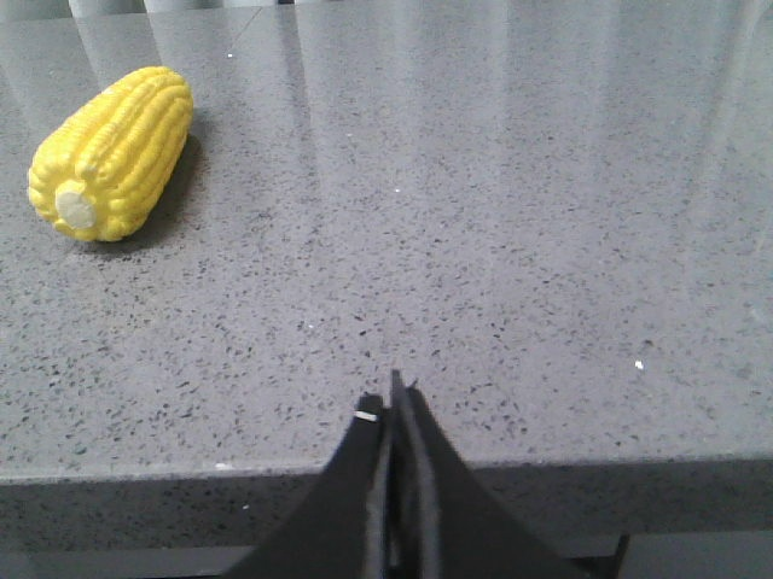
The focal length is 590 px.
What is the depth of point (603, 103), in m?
0.379
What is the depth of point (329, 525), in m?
0.071
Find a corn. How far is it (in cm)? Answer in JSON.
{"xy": [100, 171], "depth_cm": 24.5}
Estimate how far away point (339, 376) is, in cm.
19.7
